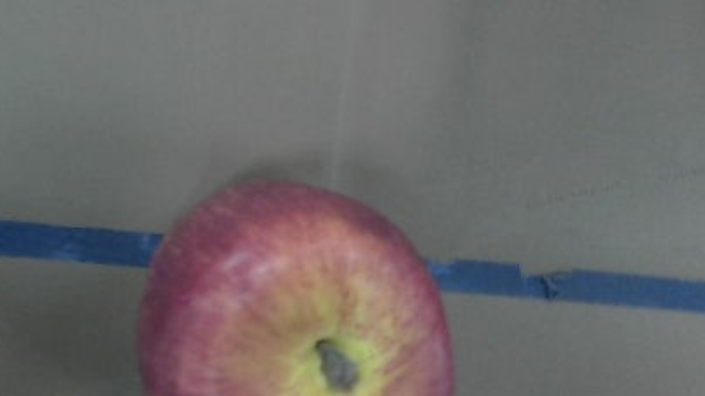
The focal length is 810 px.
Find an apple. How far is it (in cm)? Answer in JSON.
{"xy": [297, 365], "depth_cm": 16.5}
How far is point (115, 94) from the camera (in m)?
0.218
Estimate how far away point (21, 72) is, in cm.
21.5
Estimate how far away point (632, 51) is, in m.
0.232
